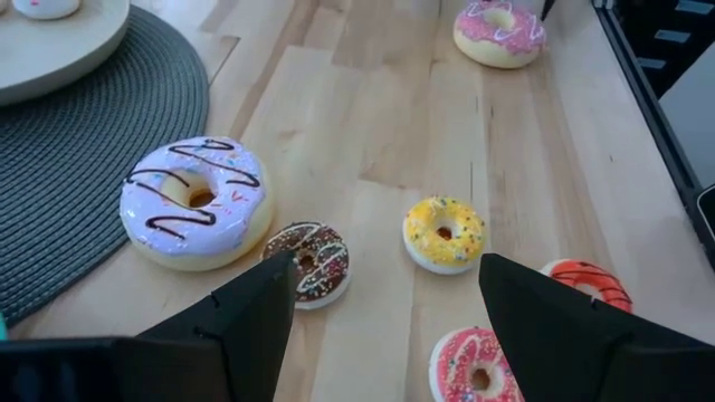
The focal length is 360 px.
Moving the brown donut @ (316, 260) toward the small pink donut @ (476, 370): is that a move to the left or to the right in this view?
Right.

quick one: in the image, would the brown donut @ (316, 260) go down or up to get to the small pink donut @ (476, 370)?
Down.

